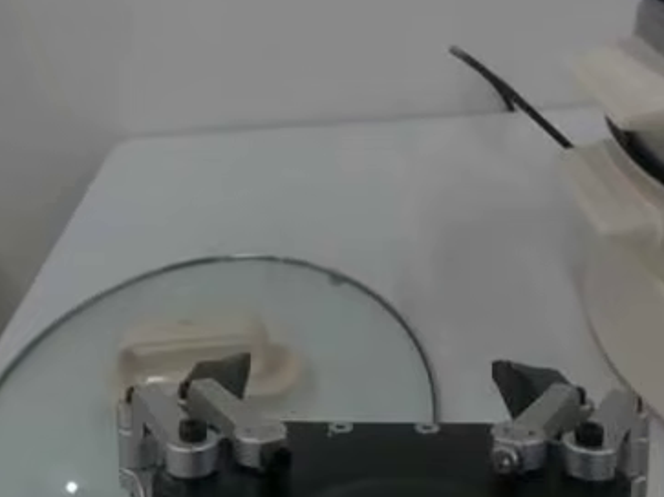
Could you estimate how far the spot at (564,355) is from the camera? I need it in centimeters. about 40.3 centimeters
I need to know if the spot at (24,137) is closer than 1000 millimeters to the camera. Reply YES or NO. YES
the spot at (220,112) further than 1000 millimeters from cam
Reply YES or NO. NO
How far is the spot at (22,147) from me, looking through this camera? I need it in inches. about 26.7 inches
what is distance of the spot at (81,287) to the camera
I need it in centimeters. about 48.0 centimeters
